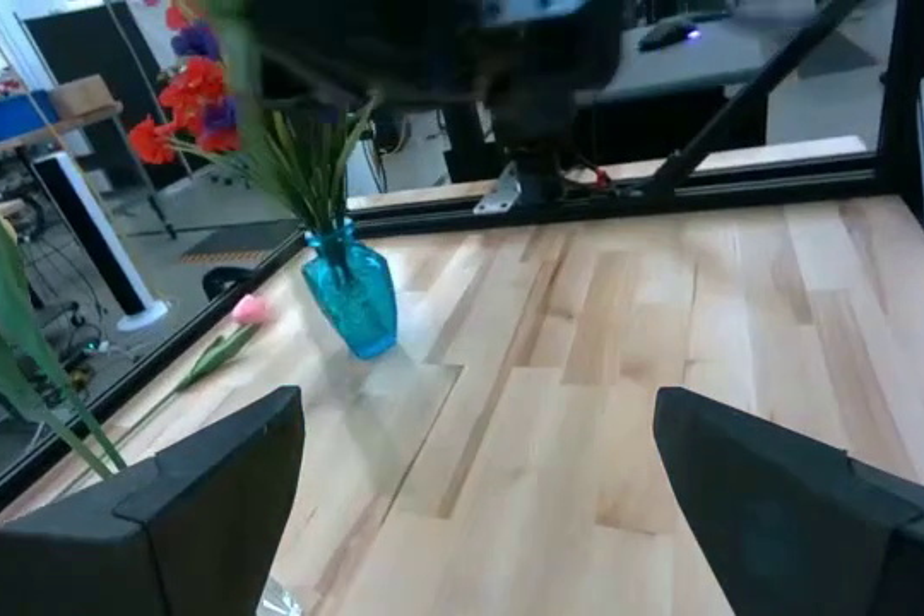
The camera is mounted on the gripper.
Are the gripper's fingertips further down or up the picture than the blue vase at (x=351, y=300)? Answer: The gripper's fingertips are further down in the picture.
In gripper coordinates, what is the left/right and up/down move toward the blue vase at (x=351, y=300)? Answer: It's 8.6cm to the left and 10.8cm down in the gripper's frame.
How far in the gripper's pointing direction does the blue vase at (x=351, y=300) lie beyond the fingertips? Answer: 38.7cm in the pointing direction.
